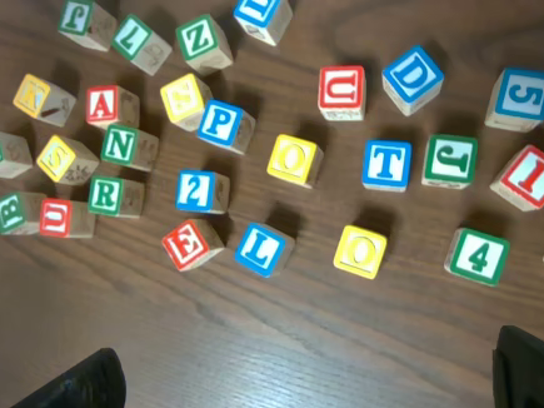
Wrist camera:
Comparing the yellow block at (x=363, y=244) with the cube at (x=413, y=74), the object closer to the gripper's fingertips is the yellow block.
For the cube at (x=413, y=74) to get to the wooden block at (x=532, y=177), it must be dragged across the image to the right.
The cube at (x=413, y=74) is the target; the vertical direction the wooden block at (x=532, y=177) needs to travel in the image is up.
